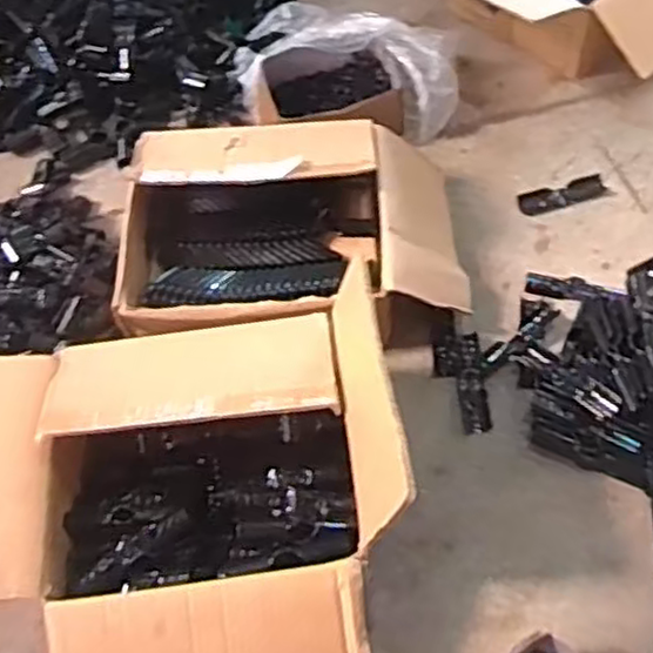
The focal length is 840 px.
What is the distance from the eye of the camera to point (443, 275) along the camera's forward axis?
1.04m

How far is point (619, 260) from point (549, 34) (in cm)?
39.5

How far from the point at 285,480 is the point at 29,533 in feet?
0.87

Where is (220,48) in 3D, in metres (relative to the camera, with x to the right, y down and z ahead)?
(-0.169, -0.442, 1.315)

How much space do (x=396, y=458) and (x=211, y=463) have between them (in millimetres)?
314

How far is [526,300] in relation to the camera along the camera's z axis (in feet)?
3.56

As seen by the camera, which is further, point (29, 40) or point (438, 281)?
point (29, 40)

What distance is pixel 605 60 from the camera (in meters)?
1.26

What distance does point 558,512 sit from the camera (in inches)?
37.46

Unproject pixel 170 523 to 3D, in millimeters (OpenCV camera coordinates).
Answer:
(-159, 201, 865)

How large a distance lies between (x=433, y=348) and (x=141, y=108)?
1.919 feet

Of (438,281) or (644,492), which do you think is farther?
(438,281)

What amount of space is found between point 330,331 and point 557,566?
0.36 meters

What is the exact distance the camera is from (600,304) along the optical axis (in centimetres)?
103.2

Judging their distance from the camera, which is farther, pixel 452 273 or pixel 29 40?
pixel 29 40

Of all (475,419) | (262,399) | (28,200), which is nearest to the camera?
(262,399)

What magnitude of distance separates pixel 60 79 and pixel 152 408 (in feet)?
2.16

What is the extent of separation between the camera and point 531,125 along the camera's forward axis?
1.25m

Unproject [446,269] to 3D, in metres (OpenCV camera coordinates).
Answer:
(0.151, -0.072, 1.047)

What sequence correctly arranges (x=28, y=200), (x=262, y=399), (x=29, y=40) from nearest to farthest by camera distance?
(x=262, y=399) → (x=28, y=200) → (x=29, y=40)

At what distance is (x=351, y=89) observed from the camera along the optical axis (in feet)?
4.16

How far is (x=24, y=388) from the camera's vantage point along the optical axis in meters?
0.88

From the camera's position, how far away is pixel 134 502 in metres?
0.91
